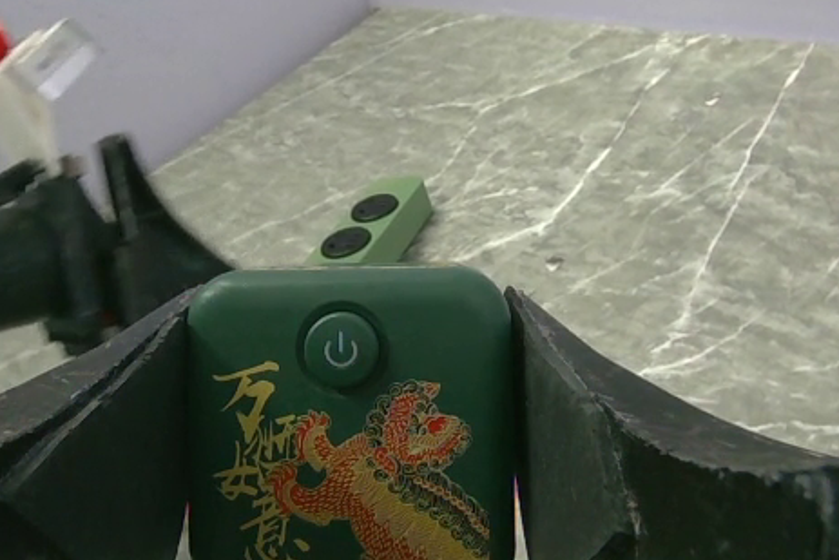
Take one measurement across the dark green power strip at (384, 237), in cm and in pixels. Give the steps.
True span ≈ 5.0 cm
Edge pixels: (351, 211), (403, 253)
Span in pixels = √((403 − 351)² + (253 − 211)²) = 67 px
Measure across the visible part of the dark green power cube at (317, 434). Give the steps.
True span ≈ 5.3 cm
Edge pixels: (192, 434), (511, 434)
Span in pixels = 511 − 192 = 319 px
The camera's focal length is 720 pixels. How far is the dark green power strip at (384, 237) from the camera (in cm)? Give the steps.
Distance from the camera = focal length × true span / span in pixels = 720 × 5.0 / 67 = 53.7 cm
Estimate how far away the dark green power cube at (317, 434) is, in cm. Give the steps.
Distance from the camera = focal length × true span / span in pixels = 720 × 5.3 / 319 = 12.0 cm
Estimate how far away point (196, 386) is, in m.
0.120
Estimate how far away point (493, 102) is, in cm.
65.3
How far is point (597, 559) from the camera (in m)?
0.081
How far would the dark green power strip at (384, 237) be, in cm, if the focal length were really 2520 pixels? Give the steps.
Distance from the camera = focal length × true span / span in pixels = 2520 × 5.0 / 67 = 188.1 cm
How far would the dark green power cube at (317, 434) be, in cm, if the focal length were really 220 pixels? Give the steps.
Distance from the camera = focal length × true span / span in pixels = 220 × 5.3 / 319 = 3.7 cm
